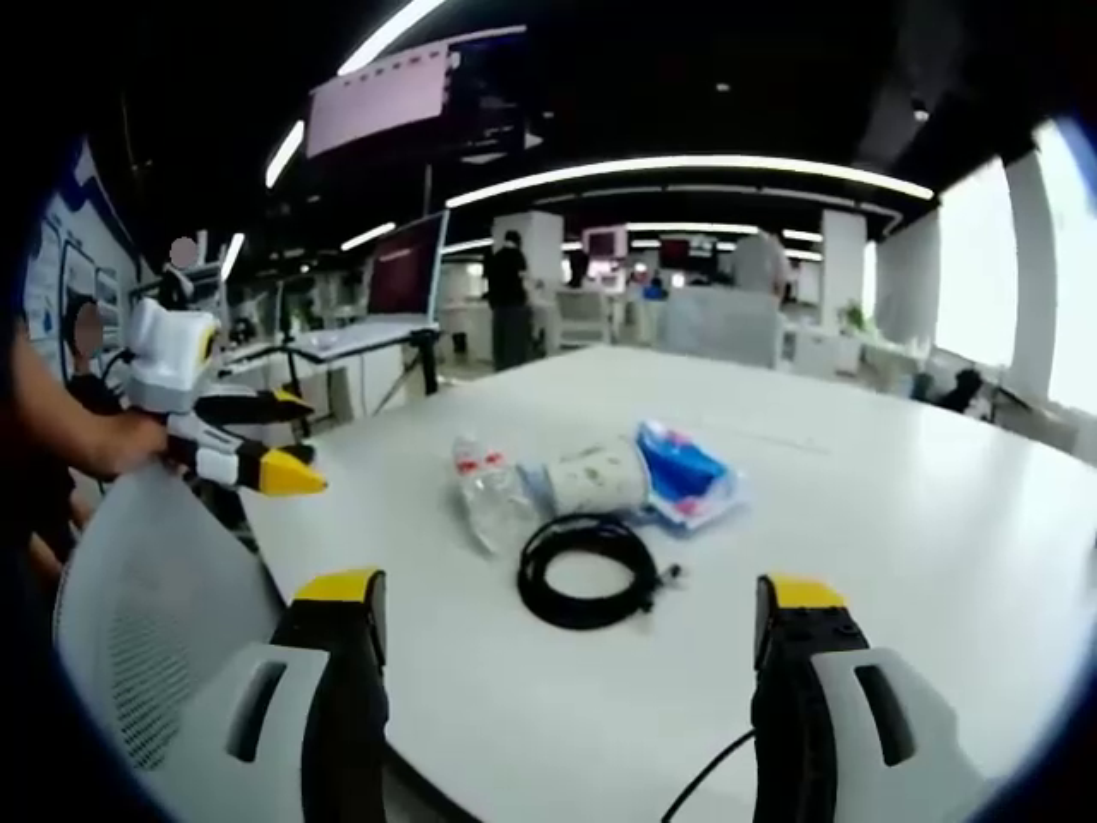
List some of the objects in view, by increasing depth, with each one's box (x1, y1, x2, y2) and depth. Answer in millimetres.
1. coiled black cable: [518, 514, 682, 631]; 303 mm
2. clear plastic bottle: [453, 436, 542, 556]; 305 mm
3. white paper cup: [545, 437, 650, 516]; 305 mm
4. blue plastic packet: [636, 422, 742, 530]; 342 mm
5. white desk: [286, 319, 439, 362]; 585 mm
6. computer monitor: [365, 211, 449, 322]; 720 mm
7. gray mesh chair: [656, 286, 783, 369]; 1245 mm
8. green potted plant: [838, 300, 867, 336]; 2504 mm
9. gray mesh chair: [555, 290, 612, 348]; 2866 mm
10. computer monitor: [660, 235, 718, 274]; 3052 mm
11. computer monitor: [583, 226, 627, 259]; 3289 mm

